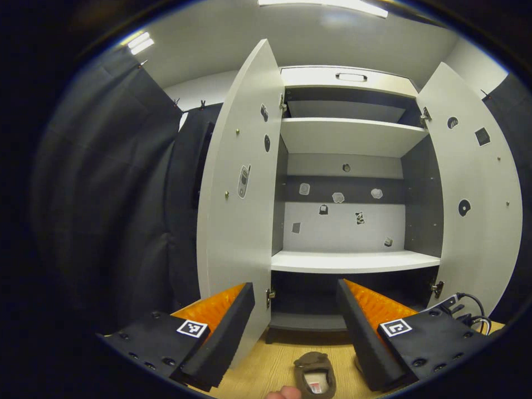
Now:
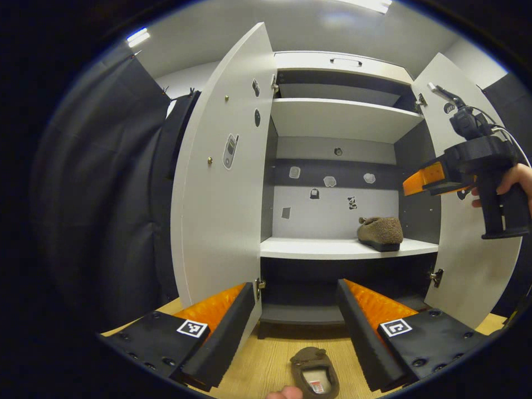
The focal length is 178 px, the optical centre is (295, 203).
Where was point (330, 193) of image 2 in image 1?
[338, 208]
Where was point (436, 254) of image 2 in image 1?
[438, 268]
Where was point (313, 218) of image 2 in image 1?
[322, 232]
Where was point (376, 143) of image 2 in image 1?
[383, 158]
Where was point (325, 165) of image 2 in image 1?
[334, 181]
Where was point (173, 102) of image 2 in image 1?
[185, 115]
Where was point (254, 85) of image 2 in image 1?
[262, 110]
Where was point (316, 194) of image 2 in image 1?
[325, 210]
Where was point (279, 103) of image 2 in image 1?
[287, 123]
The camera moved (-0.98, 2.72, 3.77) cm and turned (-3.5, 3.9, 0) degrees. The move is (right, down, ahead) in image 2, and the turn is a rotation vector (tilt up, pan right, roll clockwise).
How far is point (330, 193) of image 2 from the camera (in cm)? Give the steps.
In image 1: (338, 208)
Lens distortion: small
With the camera's turn undone = (338, 208) rotated by (3.5, -3.9, 0) degrees = (325, 197)
Disparity in x = 325 - 330 = -5 px, too small to triangulate
Depth by eye ≈ 77.9 cm
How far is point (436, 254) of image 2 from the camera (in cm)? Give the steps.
In image 1: (438, 268)
Lens distortion: too large to triangulate
Depth by eye ≈ 40.2 cm
